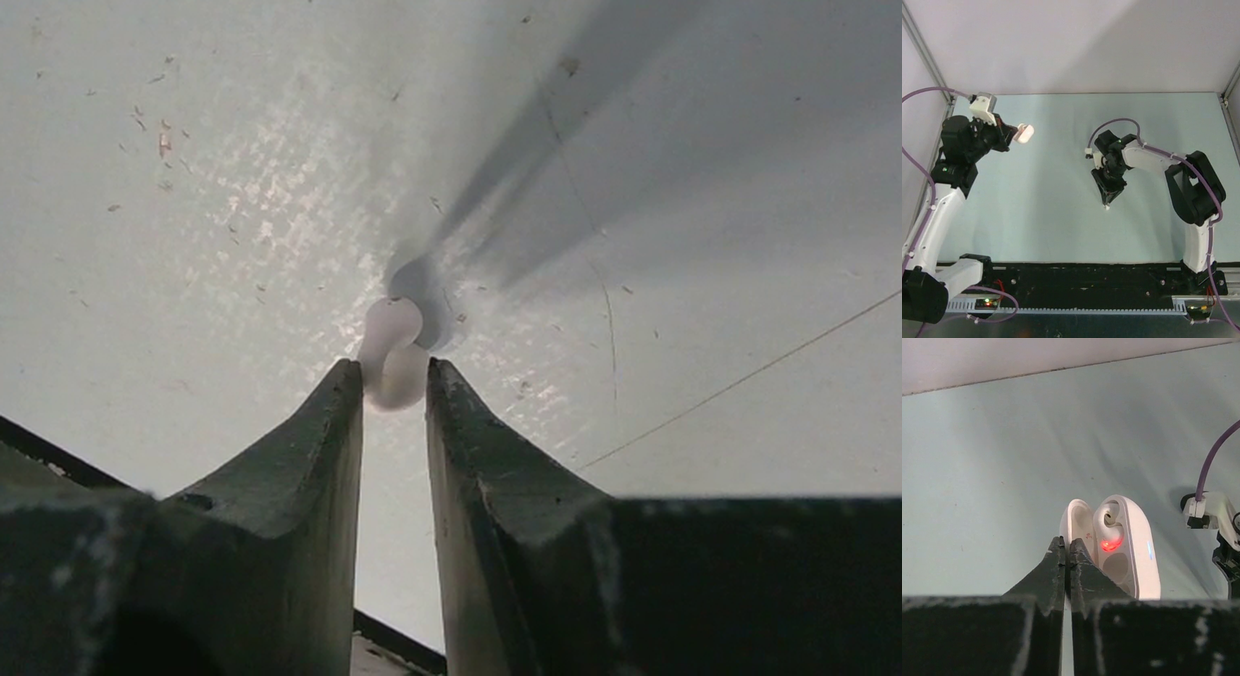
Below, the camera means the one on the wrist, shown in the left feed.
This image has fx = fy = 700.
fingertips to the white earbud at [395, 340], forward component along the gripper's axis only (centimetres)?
1.6 cm

